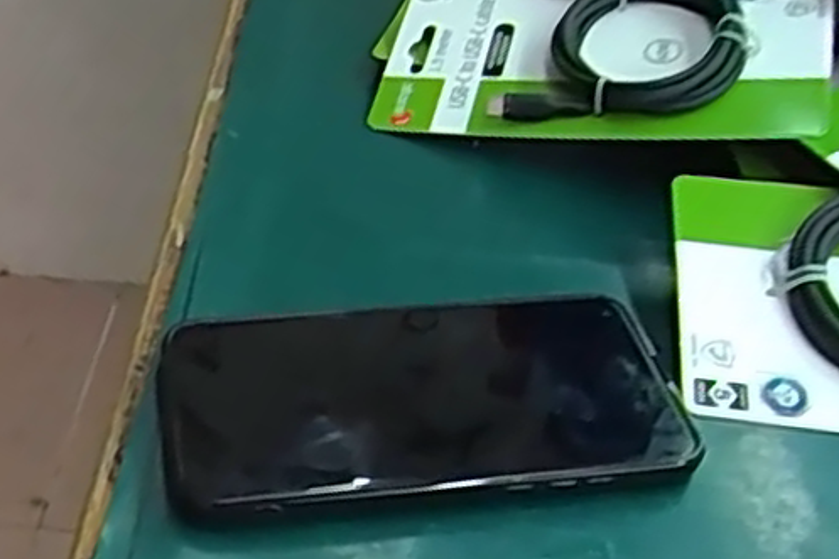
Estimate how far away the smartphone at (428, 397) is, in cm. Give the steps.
Edges: (159, 431), (672, 383)
Physical size parallel to the image plane ~ 16.2 cm
Apparent size = sqrt((672 - 159)**2 + (431 - 383)**2) = 515 px
Focal length ~ 1090 px
Depth = focal length * physical size / apparent size = 1090 * 16.2 / 515 = 34.3 cm
